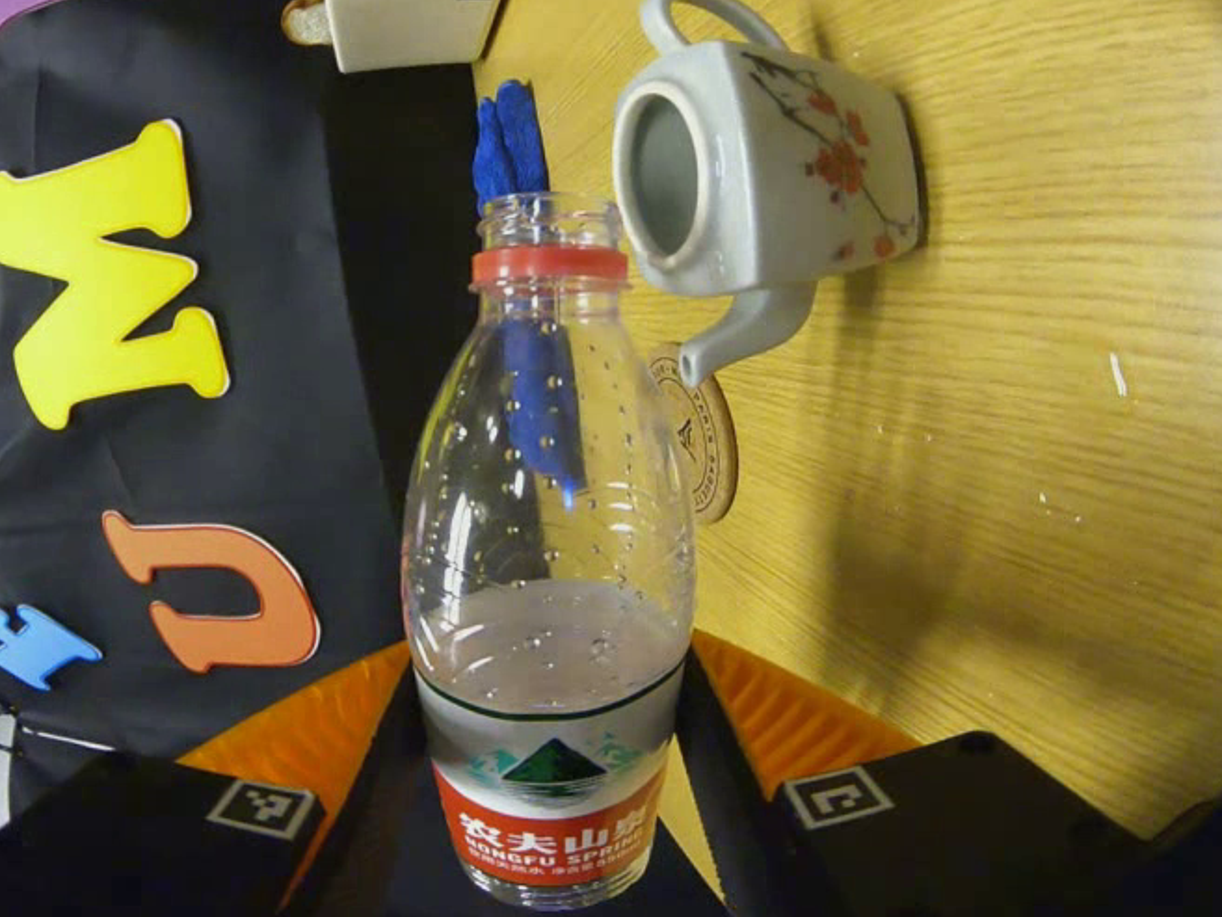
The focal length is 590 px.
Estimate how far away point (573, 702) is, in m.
0.09
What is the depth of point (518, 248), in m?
0.10
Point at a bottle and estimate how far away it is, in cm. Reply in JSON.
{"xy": [545, 531], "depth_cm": 9.3}
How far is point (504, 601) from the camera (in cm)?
9.2
